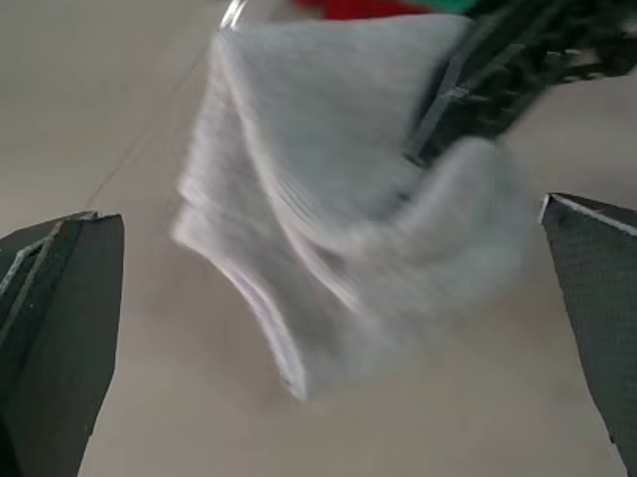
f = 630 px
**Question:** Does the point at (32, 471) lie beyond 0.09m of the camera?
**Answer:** no

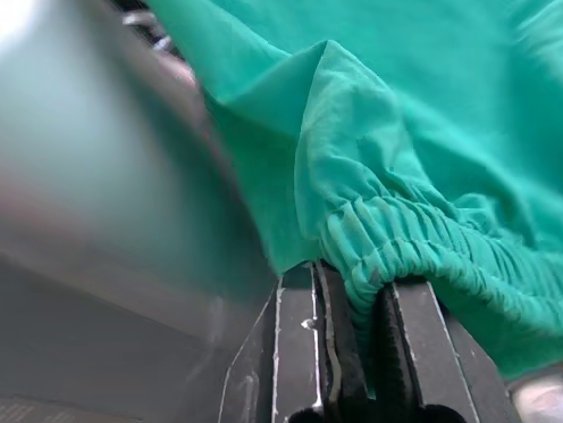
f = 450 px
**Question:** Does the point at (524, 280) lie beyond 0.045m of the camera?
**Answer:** yes

